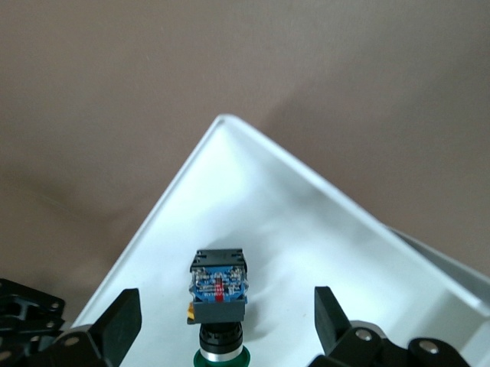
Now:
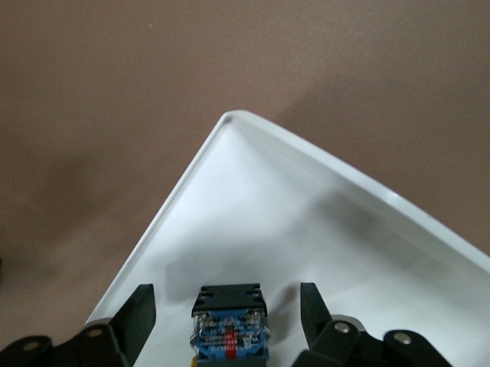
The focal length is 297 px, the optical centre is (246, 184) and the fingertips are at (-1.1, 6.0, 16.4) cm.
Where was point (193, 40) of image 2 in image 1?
[183, 67]
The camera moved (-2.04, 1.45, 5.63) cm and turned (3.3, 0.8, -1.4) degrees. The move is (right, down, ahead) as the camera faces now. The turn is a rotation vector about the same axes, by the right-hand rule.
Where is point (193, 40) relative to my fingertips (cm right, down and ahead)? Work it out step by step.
Match in image 1: (183, 67)
Lens distortion: small
Without the rotation = (183, 67) rotated by (-3.3, -0.8, 1.4) degrees = (183, 85)
Disparity in y = 85 - 40 = 45 px
Pixels from centre = 85 - 184 = -99 px
Depth = (focal length * move down - pixels from centre * move ahead) / disparity = (297 * 1.45 - (-99) * 5.63) / 45 = (430.65 - (-557.37)) / 45 = 988.02 / 45 = 22.0 cm
Right of the camera ~ -4.0 cm
Down from the camera ~ -10.8 cm
Offset = (right, down, depth) - fingertips = (-4.0, -10.8, 22.0) - (-1.1, 6.0, 16.4) = (-2.9, -16.8, 5.6) cm
Would closing now pinch that exact spot? no
